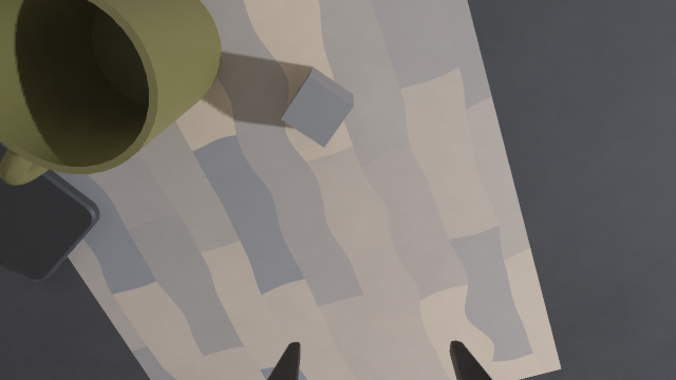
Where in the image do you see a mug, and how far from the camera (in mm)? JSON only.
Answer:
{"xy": [97, 79], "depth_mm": 249}

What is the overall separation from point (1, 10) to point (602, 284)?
1.084 ft

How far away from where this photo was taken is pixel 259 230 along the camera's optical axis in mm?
295

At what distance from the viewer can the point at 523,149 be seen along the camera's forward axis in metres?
0.272

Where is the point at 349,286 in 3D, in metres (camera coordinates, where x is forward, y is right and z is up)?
(0.310, 0.007, -0.060)

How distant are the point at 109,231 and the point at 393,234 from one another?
170mm

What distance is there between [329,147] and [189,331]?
6.22 inches

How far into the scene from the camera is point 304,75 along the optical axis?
0.258 meters

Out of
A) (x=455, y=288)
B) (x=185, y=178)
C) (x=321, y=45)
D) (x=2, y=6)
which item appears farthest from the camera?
(x=455, y=288)

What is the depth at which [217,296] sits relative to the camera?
1.033 feet

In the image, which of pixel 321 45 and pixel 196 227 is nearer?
pixel 321 45

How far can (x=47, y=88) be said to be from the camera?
0.691ft

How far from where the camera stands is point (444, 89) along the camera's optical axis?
26.0 centimetres

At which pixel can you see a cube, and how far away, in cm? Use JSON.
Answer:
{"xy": [318, 108], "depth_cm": 23.9}

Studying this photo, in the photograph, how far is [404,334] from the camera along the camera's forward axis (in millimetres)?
323

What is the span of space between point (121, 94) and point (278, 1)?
9.5cm

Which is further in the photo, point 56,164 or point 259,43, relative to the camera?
point 259,43

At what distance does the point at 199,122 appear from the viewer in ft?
0.886

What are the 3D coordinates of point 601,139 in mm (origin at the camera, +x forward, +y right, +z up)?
(269, 142, 27)
